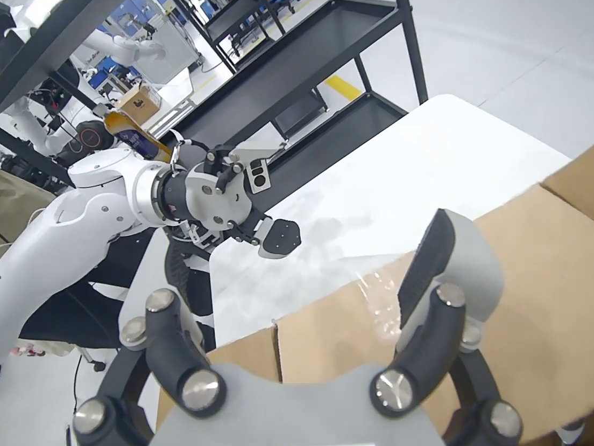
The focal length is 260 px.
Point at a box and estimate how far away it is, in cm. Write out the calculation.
Position in the image: (139, 101)
Endpoints: (127, 92), (154, 113)
Apparent size = √((154 - 127)² + (113 - 92)²) = 34 px
Real size ≈ 17.6 cm
Depth = focal length × real size / apparent size = 260 × 17.6 / 34 = 134.6 cm
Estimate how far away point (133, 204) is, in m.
0.286
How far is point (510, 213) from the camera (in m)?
0.168
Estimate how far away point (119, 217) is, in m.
0.307
